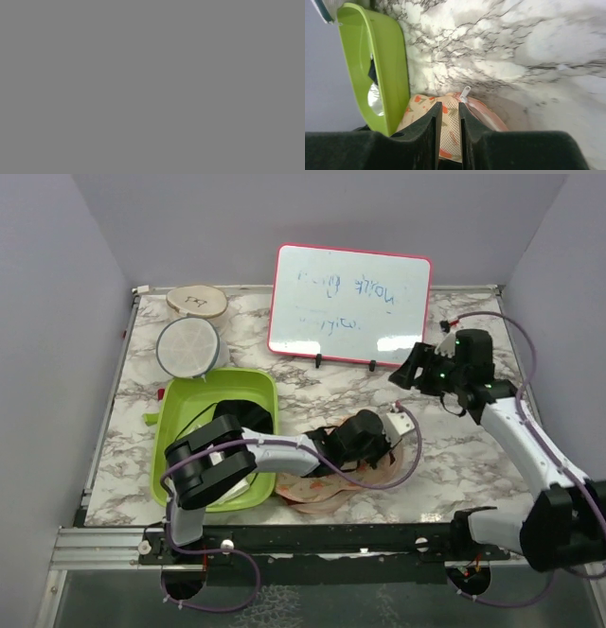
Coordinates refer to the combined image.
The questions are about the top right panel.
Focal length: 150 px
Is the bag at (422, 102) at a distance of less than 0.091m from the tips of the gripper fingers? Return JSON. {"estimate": false}
